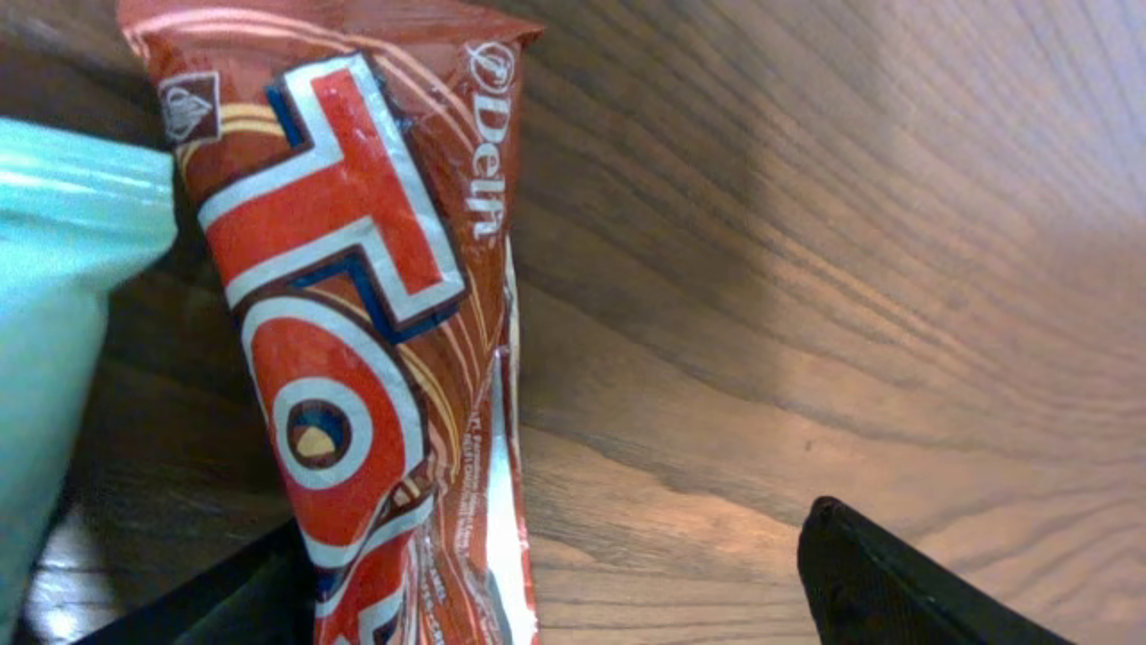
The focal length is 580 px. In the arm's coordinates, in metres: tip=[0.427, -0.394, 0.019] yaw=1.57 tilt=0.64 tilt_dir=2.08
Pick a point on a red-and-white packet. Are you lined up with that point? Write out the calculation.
Red-and-white packet: at (341, 101)
Spot straight below the gripper: (510, 480)
Gap right in the picture ≈ -0.034 m
Gap up in the picture ≈ 0.062 m
Picture right, in the arm's axes = (cos(yaw), sin(yaw)) = (cos(1.57), sin(1.57)) = (0.001, 1.000)
Picture up, in the arm's axes = (-sin(yaw), cos(yaw)) = (-1.000, 0.001)
Move = gap right × picture right + gap up × picture up = -0.034 × (0.001, 1.000) + 0.062 × (-1.000, 0.001) = (-0.062, -0.034) m
New position = tip + move = (0.427, -0.394) + (-0.062, -0.034) = (0.365, -0.428) m
Length of the move = √((-0.062)² + (-0.034)²) = 0.071 m
Lined up (within 0.02 m)? 0.071 ≥ 0.02, so no
